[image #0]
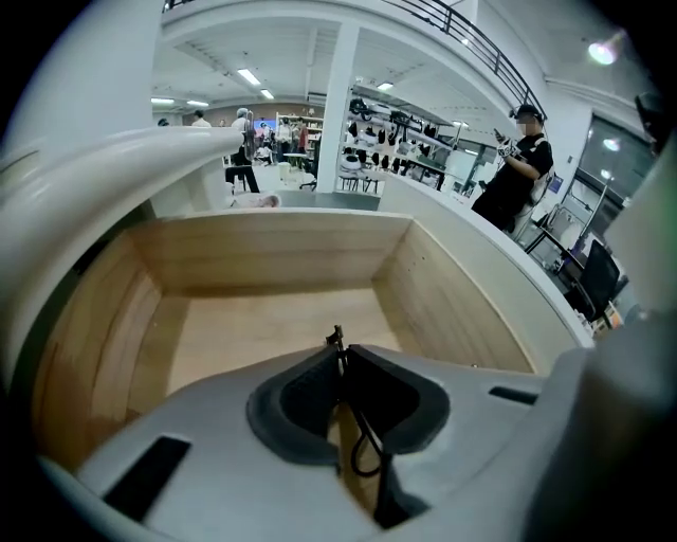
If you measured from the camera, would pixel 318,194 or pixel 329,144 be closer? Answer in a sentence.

Comparing how far pixel 318,194 and pixel 329,144 are from the camera, the nearer is pixel 329,144.

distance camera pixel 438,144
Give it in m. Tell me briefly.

The z-distance from the camera to pixel 438,144 is 2.01 meters.

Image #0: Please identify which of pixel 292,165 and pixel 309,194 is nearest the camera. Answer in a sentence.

Of the two, pixel 292,165 and pixel 309,194, the one nearest the camera is pixel 309,194.

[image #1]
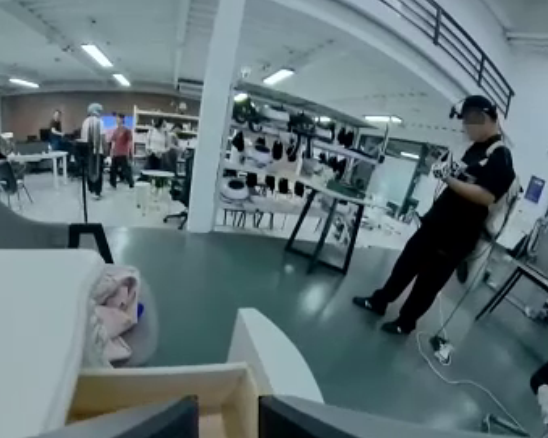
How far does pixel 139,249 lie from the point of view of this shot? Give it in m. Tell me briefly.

Along the camera's viewing axis, pixel 139,249 is 1.88 meters out.

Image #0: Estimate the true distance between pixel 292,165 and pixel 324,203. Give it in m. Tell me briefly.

Going straight from pixel 292,165 to pixel 324,203 covers 2.25 meters.

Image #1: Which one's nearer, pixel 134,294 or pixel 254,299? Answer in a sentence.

The nearer to the camera, of pixel 134,294 and pixel 254,299, is pixel 134,294.

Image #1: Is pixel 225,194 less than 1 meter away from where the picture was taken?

no

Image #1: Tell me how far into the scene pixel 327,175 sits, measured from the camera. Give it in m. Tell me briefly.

The scene depth at pixel 327,175 is 2.28 meters.

